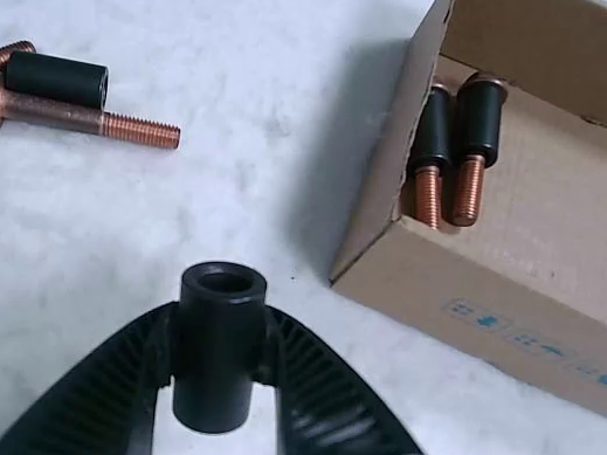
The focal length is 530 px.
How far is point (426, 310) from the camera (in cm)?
17.0
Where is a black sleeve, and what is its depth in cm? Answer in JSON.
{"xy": [219, 303], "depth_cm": 11.4}
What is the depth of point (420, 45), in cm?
22.7
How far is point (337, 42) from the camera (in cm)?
25.5
